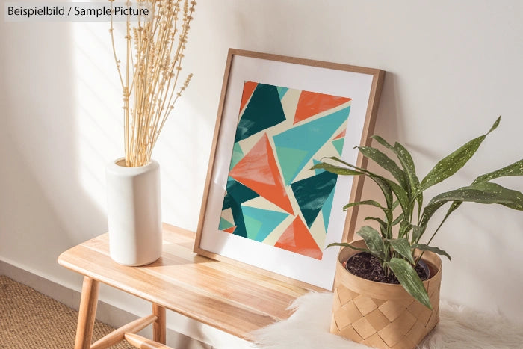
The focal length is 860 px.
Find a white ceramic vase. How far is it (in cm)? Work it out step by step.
Pixel: (134, 213)
Edges: (122, 158), (137, 265)
Size in pixels = √((137 − 122)² + (265 − 158)²) = 108 px
Actual size ≈ 21.2 cm
Distance = focal length × actual size ÷ size in pixels = 860 × 21.2 ÷ 108 = 168.8 cm
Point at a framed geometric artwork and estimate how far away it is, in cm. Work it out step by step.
Pixel: (282, 161)
Edges: (264, 271), (308, 60)
Size in pixels = √((308 − 264)² + (271 − 60)²) = 216 px
Actual size ≈ 41.8 cm
Distance = focal length × actual size ÷ size in pixels = 860 × 41.8 ÷ 216 = 166.4 cm
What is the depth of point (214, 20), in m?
1.748
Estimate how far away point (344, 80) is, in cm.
160.6
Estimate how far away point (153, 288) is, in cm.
163.7
